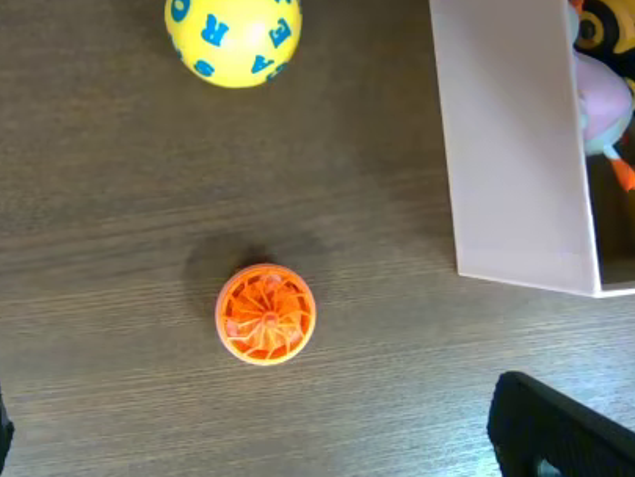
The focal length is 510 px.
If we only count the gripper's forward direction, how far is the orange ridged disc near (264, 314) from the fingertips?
14.0 centimetres
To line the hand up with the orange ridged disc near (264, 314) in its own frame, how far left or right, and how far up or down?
right: 0.5 centimetres, down: 8.3 centimetres
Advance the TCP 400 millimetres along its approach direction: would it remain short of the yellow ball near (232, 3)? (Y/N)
N
